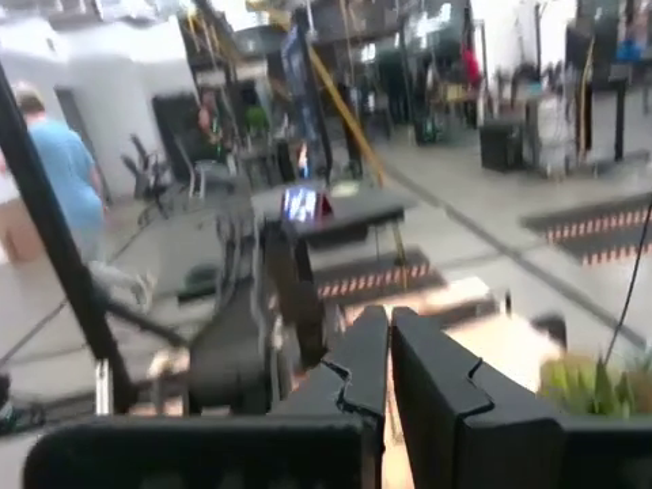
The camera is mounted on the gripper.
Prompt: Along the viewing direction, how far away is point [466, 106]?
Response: Somewhere near 18.8 feet.

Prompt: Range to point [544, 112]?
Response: I'd say 14.7 feet.

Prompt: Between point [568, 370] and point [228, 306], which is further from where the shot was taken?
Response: Farther: point [228, 306]

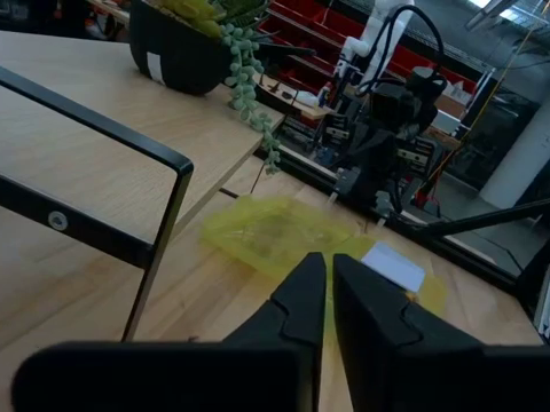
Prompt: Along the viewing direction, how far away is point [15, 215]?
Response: Somewhere near 1.1 feet.

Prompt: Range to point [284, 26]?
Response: I'd say 16.8 feet.

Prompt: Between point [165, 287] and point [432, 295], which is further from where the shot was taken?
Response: Farther: point [432, 295]

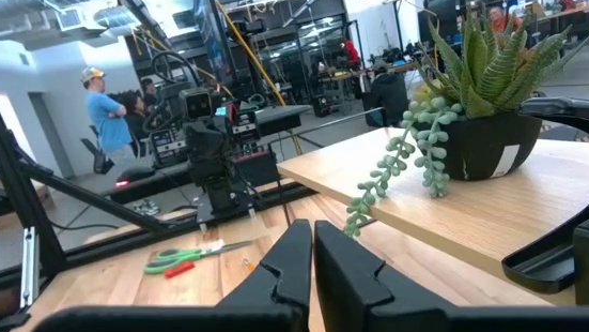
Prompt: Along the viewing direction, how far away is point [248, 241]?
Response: Somewhere near 2.1 feet.

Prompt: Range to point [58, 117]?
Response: I'd say 15.8 feet.

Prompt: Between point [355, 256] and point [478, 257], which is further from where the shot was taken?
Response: Farther: point [478, 257]

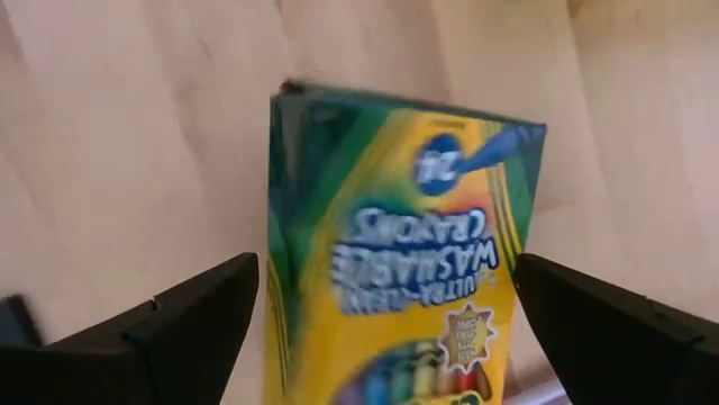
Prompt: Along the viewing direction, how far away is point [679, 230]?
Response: Somewhere near 0.4 feet.

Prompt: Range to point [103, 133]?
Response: I'd say 0.4 feet.

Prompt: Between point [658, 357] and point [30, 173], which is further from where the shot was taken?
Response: Farther: point [30, 173]

